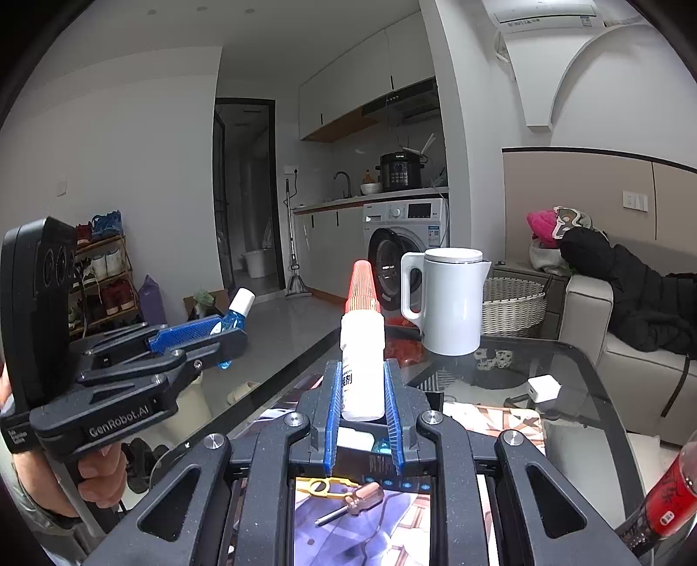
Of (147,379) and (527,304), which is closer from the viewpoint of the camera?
(147,379)

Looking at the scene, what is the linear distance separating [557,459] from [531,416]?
0.098m

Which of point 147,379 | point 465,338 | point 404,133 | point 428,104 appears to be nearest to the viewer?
point 147,379

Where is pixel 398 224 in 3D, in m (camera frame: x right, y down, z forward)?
(0.209, -0.430, 1.440)

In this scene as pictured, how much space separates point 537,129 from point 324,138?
207.5 cm

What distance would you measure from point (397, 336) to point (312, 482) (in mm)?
455

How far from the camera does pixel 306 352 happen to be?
621 millimetres

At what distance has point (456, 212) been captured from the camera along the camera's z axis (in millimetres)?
1204

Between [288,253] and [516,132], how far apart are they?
2.284 metres

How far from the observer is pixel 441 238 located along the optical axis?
4.199 ft

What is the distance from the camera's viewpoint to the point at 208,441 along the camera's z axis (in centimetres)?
6.4

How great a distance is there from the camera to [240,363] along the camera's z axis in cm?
140.9

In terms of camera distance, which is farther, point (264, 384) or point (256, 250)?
point (256, 250)

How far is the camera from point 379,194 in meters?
1.608

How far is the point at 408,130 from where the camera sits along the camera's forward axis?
1.841 metres

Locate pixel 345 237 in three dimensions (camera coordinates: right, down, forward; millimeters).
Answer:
(-116, -491, 2010)

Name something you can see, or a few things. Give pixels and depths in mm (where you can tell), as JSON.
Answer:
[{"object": "white glue bottle", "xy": [363, 375], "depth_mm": 105}, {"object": "box", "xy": [384, 464], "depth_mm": 240}, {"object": "red-labelled bottle", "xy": [667, 501]}, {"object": "blue bottle", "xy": [238, 311], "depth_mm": 168}]

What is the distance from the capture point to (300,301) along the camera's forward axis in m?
2.491
